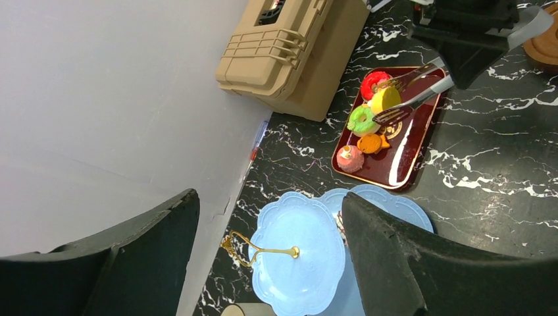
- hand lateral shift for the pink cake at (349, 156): Right: 15.2 cm
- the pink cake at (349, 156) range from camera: 56.3 cm
